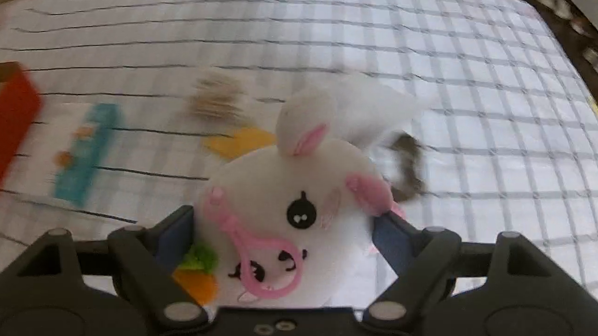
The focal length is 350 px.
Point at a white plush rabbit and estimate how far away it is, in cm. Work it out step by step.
Position in the image: (285, 216)
Opposite edges: (218, 290), (358, 149)
Span in the image = √((358 - 218)² + (290 - 149)²) = 199 px
Real span ≈ 7.3 cm
Distance from the camera = focal length × real span / span in the image = 350 × 7.3 / 199 = 12.8 cm
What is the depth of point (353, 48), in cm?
38.2
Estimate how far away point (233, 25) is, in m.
0.420
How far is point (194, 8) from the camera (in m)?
0.452
